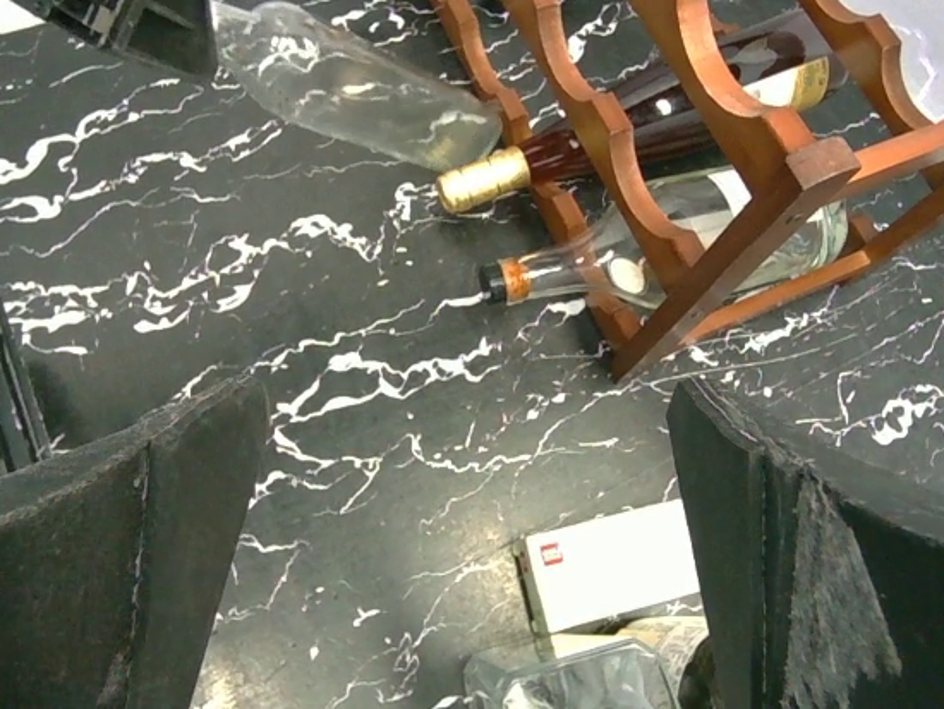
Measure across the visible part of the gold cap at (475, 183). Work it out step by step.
Real span ≈ 6.6 cm
Opposite edges: (439, 198), (525, 163)
Span in pixels = sqrt((525 - 439)^2 + (198 - 163)^2) = 93 px
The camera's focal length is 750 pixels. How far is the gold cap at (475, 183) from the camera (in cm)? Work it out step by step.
Depth = focal length * real span / span in pixels = 750 * 6.6 / 93 = 53.2 cm
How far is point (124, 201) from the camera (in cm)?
52.6
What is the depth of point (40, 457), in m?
0.455
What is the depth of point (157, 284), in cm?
50.7
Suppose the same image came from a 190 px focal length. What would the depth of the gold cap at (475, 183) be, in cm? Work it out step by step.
Depth = focal length * real span / span in pixels = 190 * 6.6 / 93 = 13.5 cm
